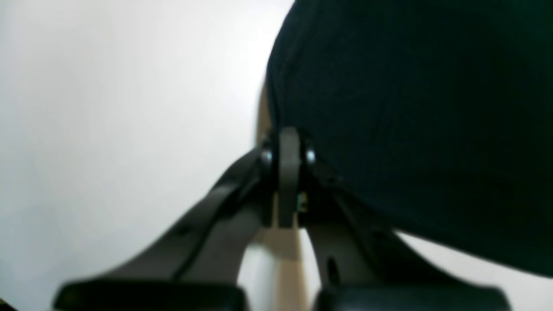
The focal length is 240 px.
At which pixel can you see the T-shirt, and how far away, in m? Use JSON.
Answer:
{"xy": [411, 108], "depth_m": 0.179}

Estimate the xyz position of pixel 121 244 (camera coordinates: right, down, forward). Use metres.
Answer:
(-0.107, 0.058, 0.156)

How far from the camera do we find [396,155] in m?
0.174

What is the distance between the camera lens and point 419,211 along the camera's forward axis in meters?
0.172

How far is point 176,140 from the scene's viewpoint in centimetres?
16.5

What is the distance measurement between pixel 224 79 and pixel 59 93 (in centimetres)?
11.4

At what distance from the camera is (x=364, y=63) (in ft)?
0.582

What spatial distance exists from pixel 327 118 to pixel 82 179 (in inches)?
6.87

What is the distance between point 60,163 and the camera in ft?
0.516

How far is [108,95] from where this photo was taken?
0.164 metres

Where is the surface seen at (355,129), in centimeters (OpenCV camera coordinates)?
(5.5, -2.1, 17.2)

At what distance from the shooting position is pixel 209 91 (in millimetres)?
171

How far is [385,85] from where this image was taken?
7.00 inches

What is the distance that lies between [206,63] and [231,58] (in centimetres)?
1.9
